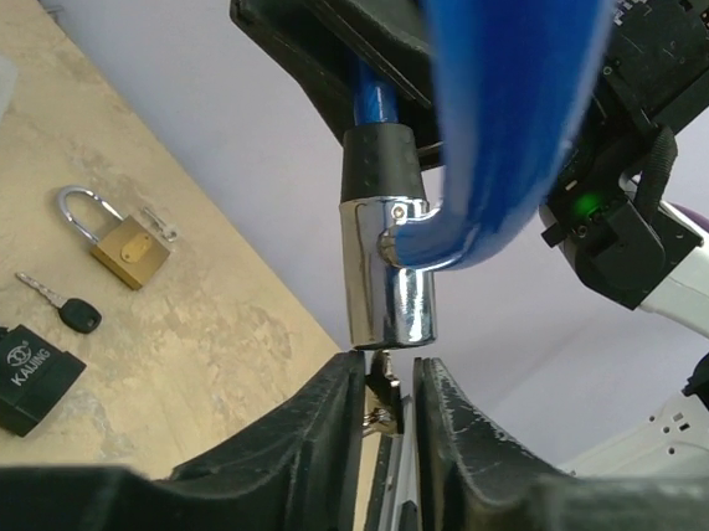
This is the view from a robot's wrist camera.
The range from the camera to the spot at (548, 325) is 72.2 cm.
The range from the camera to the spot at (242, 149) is 71.6 cm.
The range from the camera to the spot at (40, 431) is 35.2 cm.
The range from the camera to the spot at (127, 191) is 56.8 cm.
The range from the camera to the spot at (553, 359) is 73.8 cm.
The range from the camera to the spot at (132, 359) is 44.3 cm.
